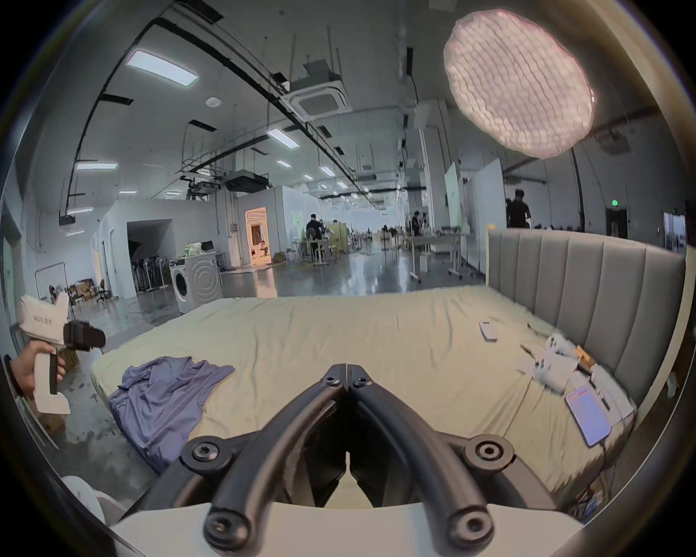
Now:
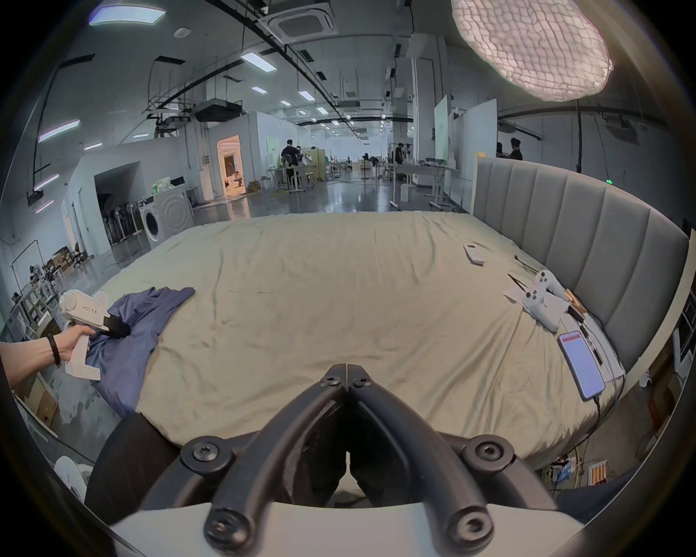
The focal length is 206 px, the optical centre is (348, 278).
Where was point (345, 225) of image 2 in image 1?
[370, 310]
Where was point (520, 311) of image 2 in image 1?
[529, 381]
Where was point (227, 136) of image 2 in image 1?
[254, 207]
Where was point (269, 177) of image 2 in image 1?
[294, 249]
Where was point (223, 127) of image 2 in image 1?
[250, 198]
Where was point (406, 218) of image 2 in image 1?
[426, 299]
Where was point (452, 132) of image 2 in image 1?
[463, 198]
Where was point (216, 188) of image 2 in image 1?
[243, 256]
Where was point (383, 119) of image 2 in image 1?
[398, 189]
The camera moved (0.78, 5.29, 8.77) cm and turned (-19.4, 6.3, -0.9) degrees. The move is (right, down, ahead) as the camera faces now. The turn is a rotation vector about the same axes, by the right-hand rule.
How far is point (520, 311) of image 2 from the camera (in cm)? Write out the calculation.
Same point in image 1: (529, 381)
Lens distortion: too large to triangulate
Depth ≈ 36.1 cm
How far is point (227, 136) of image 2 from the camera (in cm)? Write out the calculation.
Same point in image 1: (254, 207)
Lens distortion: too large to triangulate
Depth ≈ 541.1 cm
